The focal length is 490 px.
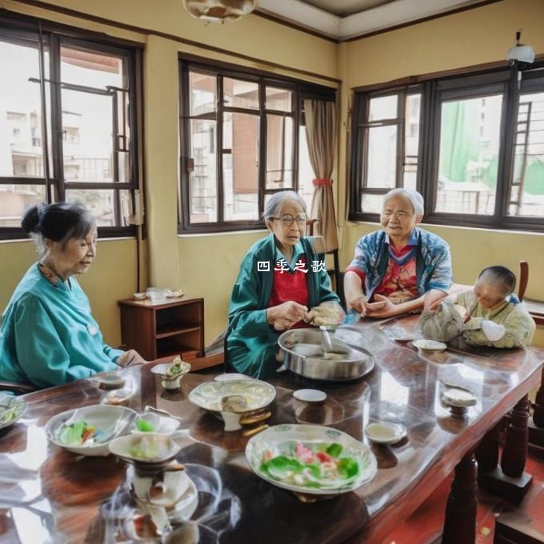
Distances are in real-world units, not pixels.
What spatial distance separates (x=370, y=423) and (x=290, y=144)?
3799 millimetres

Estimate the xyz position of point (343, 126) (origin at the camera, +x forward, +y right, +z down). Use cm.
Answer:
(505, 74, -152)

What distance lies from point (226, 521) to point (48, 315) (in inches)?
46.2

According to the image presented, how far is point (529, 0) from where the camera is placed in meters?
3.67

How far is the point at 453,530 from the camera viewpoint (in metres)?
1.66

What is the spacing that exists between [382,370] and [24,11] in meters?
3.00

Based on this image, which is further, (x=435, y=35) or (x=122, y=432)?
(x=435, y=35)

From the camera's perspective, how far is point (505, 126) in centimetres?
395

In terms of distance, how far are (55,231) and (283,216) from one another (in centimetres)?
95

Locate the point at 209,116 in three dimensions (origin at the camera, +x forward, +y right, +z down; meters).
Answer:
(4.06, -0.52, -1.30)

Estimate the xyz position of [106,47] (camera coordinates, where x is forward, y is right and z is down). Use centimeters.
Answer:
(344, -117, -158)

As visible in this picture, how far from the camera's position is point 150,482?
911mm

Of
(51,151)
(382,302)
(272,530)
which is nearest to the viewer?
(272,530)

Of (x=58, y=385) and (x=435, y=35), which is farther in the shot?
(x=435, y=35)

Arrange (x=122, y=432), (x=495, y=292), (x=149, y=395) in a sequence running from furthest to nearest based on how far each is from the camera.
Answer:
(x=495, y=292) > (x=149, y=395) > (x=122, y=432)

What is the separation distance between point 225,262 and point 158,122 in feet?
4.24

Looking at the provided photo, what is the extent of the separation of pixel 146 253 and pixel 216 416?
2657 millimetres

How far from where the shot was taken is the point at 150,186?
3691 millimetres

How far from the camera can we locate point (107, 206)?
362cm

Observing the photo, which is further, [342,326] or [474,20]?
[474,20]

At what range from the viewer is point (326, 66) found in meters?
4.87

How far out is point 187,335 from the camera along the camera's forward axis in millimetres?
3818

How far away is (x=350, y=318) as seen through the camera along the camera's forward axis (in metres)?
2.66
